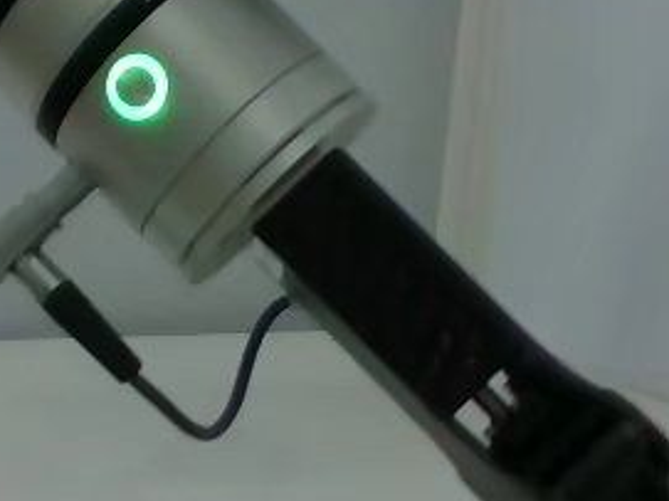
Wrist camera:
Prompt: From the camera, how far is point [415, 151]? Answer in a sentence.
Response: Point [415, 151] lies at roughly 859 mm from the camera.

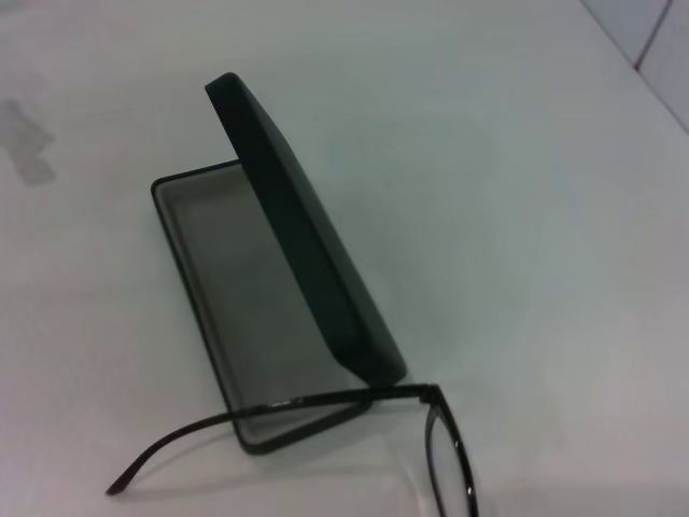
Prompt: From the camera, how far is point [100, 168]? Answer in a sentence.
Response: Point [100, 168] lies at roughly 381 mm from the camera.

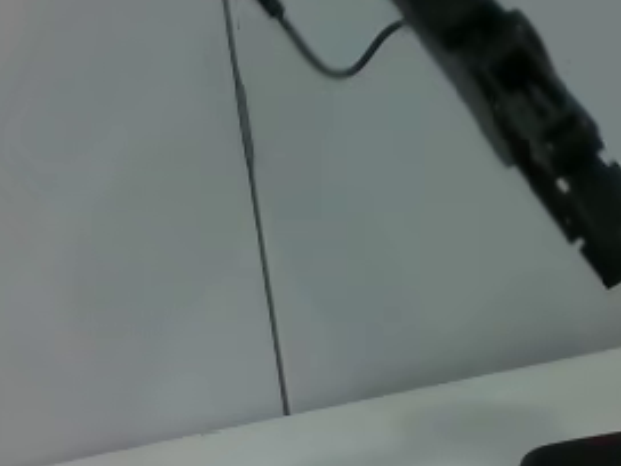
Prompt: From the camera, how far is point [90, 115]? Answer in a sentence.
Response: Point [90, 115] lies at roughly 771 mm from the camera.

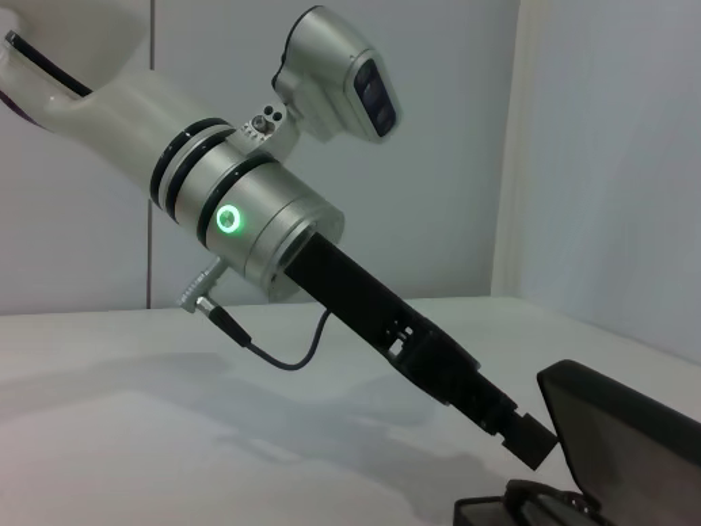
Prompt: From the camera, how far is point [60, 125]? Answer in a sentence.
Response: Point [60, 125] lies at roughly 365 mm from the camera.

